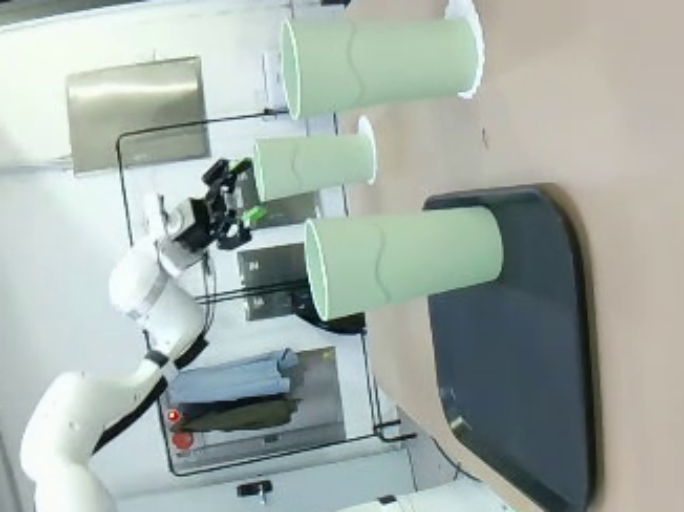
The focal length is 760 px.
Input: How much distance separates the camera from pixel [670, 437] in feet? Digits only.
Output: 1.4
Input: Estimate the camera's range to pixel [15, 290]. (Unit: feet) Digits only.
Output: 13.4
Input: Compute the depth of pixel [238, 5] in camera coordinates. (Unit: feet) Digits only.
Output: 14.2
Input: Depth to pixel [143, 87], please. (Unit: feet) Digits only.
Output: 13.9
